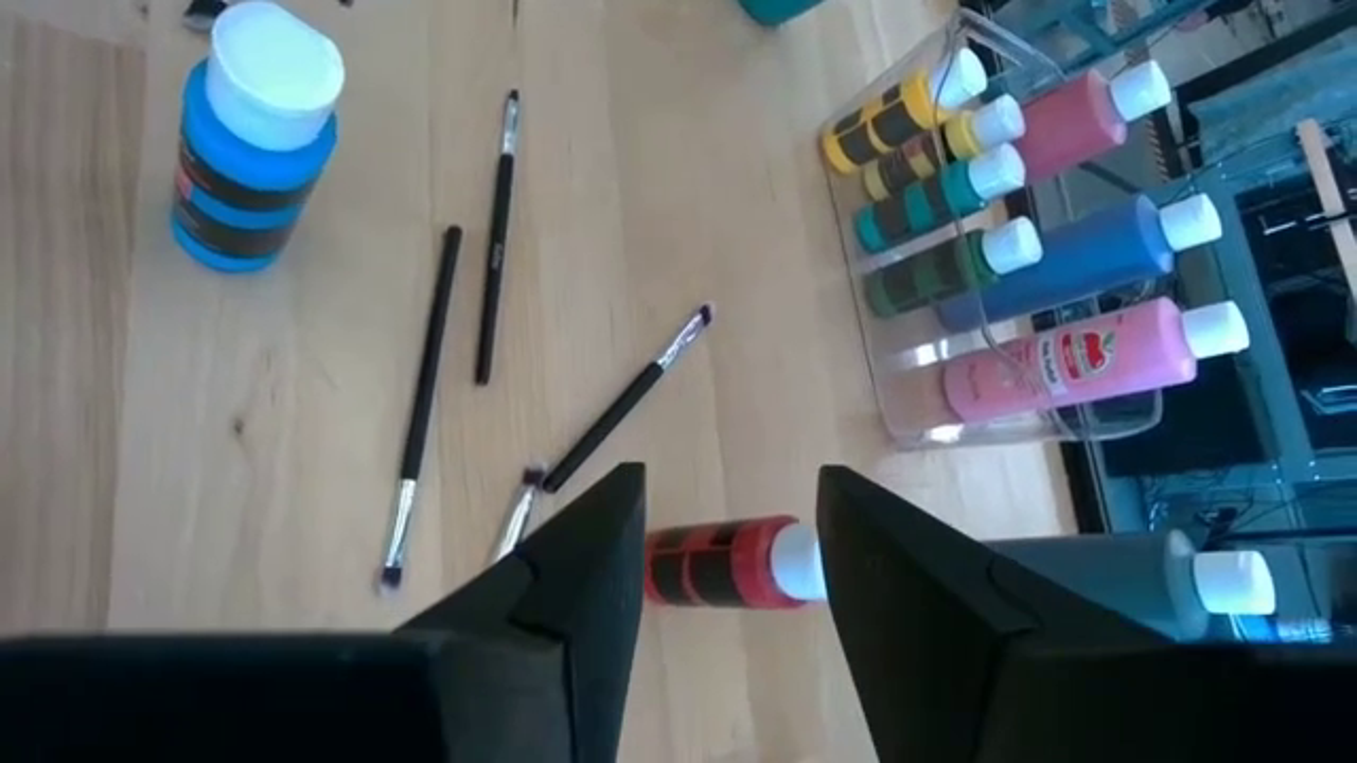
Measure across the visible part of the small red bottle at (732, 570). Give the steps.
Actual span ~ 3.2 cm
Edges: (727, 521), (737, 608)
Span in pixels = sqrt((737 - 727)**2 + (608 - 521)**2) = 88 px
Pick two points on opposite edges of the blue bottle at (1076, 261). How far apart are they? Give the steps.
Actual span ~ 4.6 cm
Edges: (1064, 225), (1088, 295)
Span in pixels = sqrt((1088 - 1064)**2 + (295 - 225)**2) = 74 px
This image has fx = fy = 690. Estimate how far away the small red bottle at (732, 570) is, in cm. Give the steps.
Distance = focal length * actual span / span in pixels = 690 * 3.2 / 88 = 25.1 cm
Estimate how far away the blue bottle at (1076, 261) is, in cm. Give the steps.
Distance = focal length * actual span / span in pixels = 690 * 4.6 / 74 = 42.9 cm
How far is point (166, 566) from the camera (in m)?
0.200
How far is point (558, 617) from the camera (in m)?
0.061
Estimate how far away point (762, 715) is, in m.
0.321
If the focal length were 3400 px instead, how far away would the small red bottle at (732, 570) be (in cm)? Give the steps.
Distance = focal length * actual span / span in pixels = 3400 * 3.2 / 88 = 123.6 cm
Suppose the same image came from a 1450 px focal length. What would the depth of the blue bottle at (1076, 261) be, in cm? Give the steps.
Distance = focal length * actual span / span in pixels = 1450 * 4.6 / 74 = 90.1 cm
